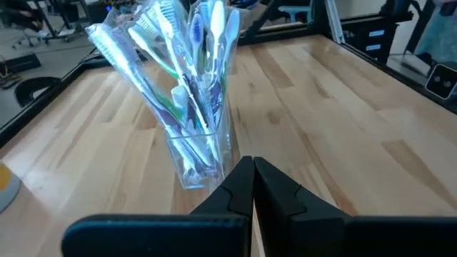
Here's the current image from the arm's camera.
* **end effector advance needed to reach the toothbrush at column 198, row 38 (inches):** 5
